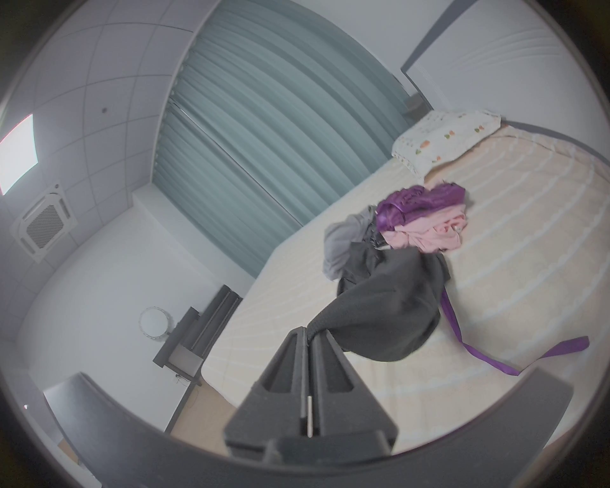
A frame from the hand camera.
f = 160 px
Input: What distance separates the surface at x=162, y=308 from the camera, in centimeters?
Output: about 202.0cm
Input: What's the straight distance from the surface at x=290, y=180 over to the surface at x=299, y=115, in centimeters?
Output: about 66.1cm
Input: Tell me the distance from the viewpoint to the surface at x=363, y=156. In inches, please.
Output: about 53.1in
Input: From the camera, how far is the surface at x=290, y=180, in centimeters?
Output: about 169.5cm
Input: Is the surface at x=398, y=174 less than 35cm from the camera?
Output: no
